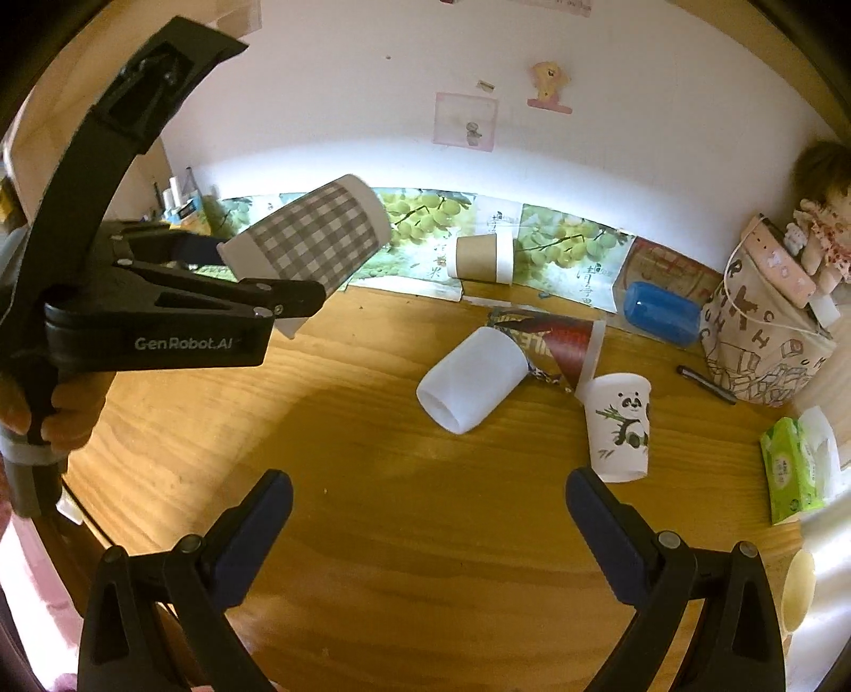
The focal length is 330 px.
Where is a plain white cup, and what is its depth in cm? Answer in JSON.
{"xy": [459, 393], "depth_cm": 26.2}
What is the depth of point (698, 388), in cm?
31.8
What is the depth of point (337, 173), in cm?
37.3
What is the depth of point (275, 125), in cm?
31.4
